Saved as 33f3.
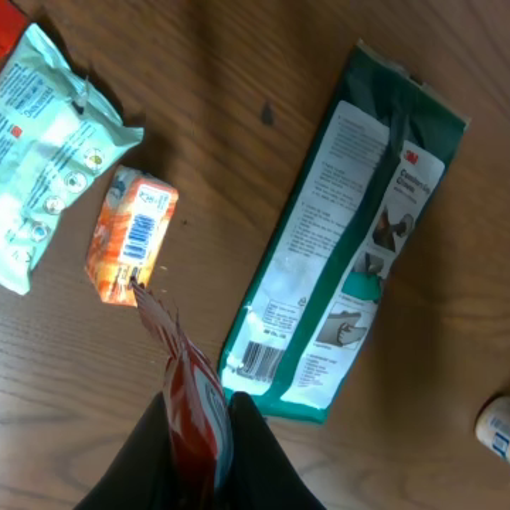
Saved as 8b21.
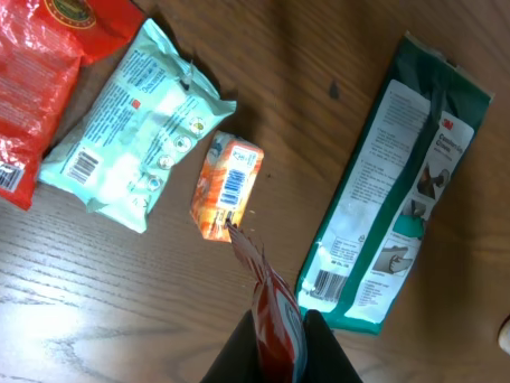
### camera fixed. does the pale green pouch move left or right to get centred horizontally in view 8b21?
right

